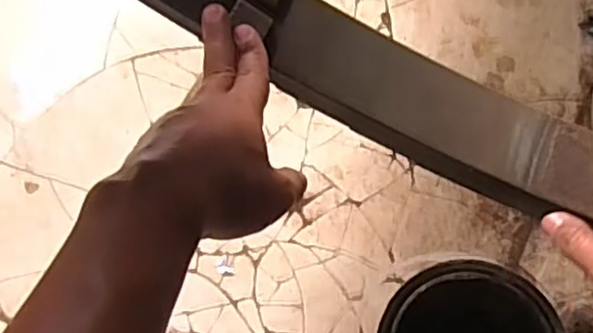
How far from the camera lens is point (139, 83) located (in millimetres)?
794

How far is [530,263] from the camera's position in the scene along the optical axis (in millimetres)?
694

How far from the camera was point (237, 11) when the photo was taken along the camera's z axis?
0.423 meters

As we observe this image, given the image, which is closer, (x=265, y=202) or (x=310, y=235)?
(x=265, y=202)

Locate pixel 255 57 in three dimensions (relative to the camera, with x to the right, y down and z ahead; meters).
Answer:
(-0.024, -0.066, 0.414)

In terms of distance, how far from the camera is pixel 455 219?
717 millimetres

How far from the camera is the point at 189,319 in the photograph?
0.690 metres

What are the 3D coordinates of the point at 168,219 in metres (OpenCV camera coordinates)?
(-0.053, 0.022, 0.281)

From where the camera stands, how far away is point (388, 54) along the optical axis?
461 mm

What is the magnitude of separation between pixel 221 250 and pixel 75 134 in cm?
22.0

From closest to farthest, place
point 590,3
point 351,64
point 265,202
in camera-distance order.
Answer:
1. point 265,202
2. point 351,64
3. point 590,3

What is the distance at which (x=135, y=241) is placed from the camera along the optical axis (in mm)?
272

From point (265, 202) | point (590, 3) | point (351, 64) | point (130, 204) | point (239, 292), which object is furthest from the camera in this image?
point (590, 3)

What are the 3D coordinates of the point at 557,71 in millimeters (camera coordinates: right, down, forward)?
(300, -108, 767)

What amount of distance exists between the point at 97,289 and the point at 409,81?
0.911 feet

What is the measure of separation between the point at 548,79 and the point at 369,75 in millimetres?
388

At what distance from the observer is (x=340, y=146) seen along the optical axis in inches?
29.63

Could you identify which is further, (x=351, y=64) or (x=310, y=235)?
(x=310, y=235)

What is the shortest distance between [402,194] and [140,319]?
49.9cm

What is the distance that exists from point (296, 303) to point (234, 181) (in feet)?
1.328

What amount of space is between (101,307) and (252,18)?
22.9 cm

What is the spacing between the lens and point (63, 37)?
0.793m
